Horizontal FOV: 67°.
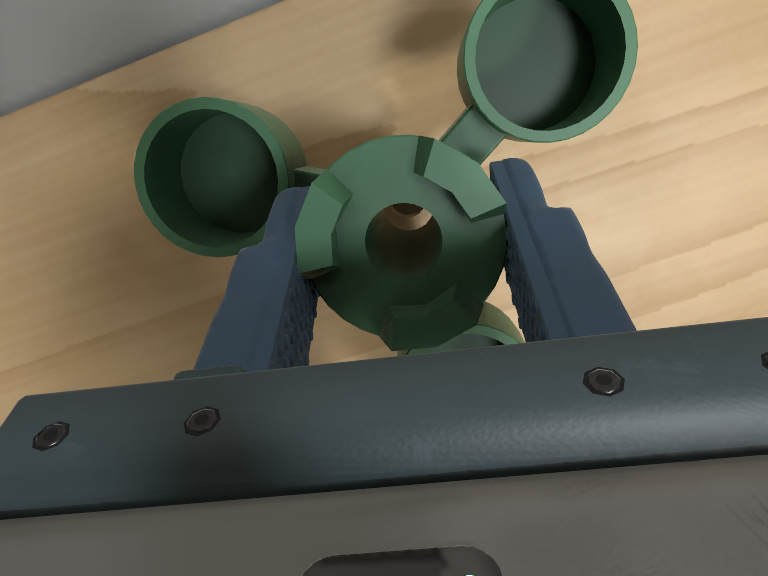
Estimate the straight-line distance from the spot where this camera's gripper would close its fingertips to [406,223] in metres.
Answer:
0.094

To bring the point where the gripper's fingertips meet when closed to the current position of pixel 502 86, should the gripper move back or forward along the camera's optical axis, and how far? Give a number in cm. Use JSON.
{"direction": "forward", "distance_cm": 2.7}

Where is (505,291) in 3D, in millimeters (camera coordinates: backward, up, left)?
(-261, -2, -55)

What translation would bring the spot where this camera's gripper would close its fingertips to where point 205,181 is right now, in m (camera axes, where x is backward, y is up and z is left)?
(-0.041, 0.014, 0.068)

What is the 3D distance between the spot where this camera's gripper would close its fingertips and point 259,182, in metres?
0.064

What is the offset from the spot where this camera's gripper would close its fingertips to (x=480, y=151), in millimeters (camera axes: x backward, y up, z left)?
(-13, 18, -24)

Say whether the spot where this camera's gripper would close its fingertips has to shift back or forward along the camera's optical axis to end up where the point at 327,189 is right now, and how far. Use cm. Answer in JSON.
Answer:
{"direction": "back", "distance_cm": 3.6}

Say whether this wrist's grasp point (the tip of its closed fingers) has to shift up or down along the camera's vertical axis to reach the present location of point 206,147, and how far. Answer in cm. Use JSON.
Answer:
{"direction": "up", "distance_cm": 2.5}

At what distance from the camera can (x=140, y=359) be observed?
11.05 inches

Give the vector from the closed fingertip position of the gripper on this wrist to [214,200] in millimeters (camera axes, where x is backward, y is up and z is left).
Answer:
(-42, 8, 65)

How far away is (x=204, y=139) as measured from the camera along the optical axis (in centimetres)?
19.9

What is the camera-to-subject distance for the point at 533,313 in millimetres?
109

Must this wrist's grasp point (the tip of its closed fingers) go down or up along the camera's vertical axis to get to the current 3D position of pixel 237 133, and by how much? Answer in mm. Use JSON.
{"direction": "up", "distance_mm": 30}

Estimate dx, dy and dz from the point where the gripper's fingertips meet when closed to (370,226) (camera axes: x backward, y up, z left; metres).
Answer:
(0.013, -0.007, 0.009)

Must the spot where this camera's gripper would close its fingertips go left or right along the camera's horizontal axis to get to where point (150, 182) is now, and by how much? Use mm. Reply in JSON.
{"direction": "left", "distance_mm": 78}

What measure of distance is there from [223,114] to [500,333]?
117mm

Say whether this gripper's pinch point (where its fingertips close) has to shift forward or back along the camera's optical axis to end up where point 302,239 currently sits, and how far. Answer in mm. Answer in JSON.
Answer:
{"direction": "back", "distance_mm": 35}

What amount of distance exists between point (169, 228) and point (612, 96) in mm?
136

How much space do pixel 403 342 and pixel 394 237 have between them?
0.063m

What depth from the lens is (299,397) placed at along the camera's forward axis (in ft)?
0.248
